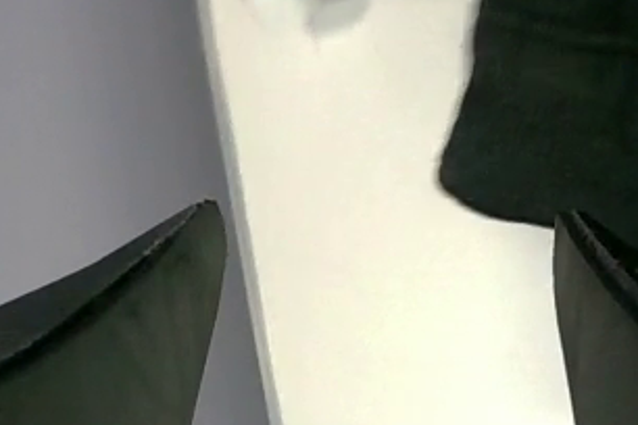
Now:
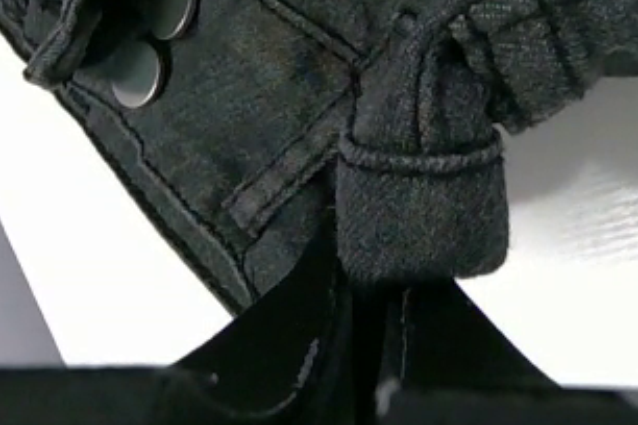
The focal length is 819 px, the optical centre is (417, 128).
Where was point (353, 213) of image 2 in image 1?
moved
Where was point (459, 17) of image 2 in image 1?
moved
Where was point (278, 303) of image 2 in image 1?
on the gripper
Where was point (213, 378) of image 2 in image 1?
on the gripper
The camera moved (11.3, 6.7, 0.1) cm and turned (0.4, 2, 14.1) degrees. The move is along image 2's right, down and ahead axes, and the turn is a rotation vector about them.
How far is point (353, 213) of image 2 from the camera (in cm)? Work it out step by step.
Same point in image 1: it moved, so can't triangulate
Depth by eye ≈ 11.0 cm
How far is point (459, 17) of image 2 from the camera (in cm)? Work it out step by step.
Same point in image 1: it moved, so can't triangulate
Depth by eye ≈ 11.7 cm
